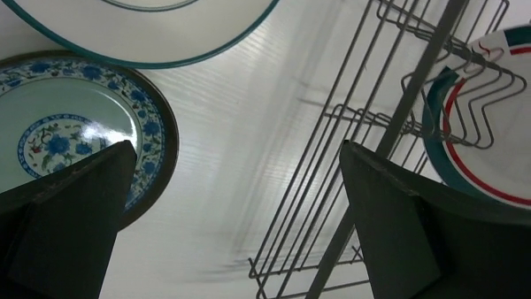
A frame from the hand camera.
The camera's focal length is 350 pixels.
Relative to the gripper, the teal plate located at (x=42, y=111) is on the left.
